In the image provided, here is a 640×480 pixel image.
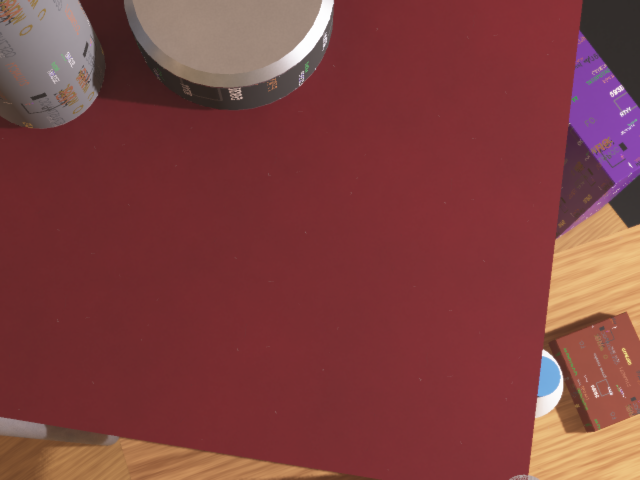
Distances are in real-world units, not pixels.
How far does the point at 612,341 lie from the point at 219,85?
607 mm

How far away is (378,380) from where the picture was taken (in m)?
0.413

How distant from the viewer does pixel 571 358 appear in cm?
91.0

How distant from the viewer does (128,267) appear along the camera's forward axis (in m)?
0.423

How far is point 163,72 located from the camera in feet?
1.360

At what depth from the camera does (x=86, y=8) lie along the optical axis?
17.59 inches

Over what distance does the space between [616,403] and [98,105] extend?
616 mm

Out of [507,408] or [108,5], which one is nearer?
[507,408]

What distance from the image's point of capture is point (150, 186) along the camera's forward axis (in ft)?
1.410

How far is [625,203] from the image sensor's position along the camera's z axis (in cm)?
175.5

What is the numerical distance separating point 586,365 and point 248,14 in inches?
23.58

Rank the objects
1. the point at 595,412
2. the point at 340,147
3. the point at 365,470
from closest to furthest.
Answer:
the point at 365,470, the point at 340,147, the point at 595,412

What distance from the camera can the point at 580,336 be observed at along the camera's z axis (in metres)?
0.914

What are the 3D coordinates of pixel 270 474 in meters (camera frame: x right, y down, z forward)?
(-0.044, 0.208, 0.914)

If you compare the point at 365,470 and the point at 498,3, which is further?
the point at 498,3

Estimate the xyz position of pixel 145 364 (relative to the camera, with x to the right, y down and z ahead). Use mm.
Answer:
(-70, 50, 414)

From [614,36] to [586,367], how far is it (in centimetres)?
106.4

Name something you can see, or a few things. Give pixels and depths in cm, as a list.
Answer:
- box (601,371): 90.8 cm
